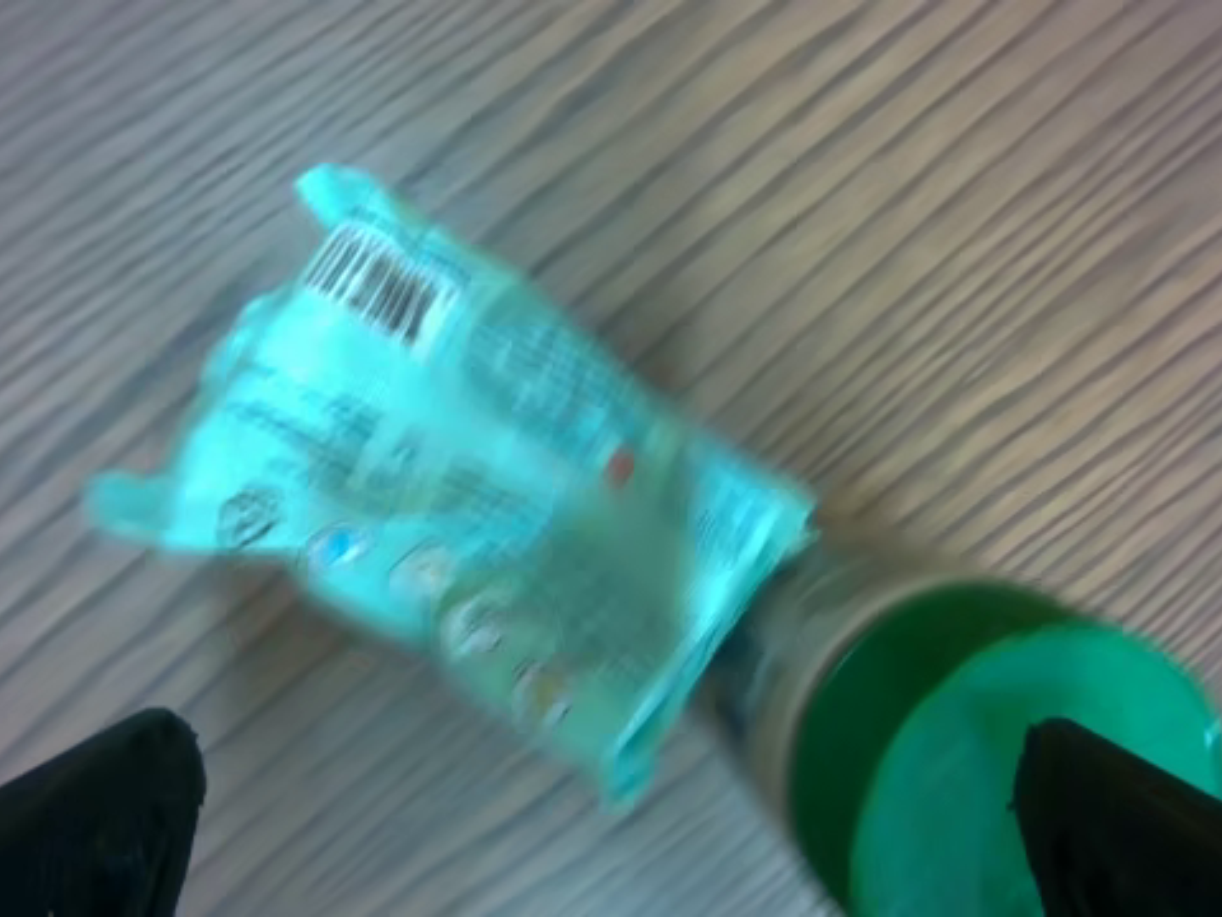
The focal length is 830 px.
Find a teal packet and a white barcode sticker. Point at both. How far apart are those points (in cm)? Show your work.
Teal packet: pixel (426, 454), depth ≈ 15.3 cm
White barcode sticker: pixel (388, 284), depth ≈ 15.0 cm
Offset in the image plane ≈ 3.2 cm
Depth offset = 15.3 - 15.0 = 0.3 cm
Total distance = √(offset in the image plane² + depth offset²) = √(3.2² + 0.3²) = 3.2 cm
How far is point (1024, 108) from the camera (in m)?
0.199
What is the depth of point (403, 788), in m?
0.185
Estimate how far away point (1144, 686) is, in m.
0.122
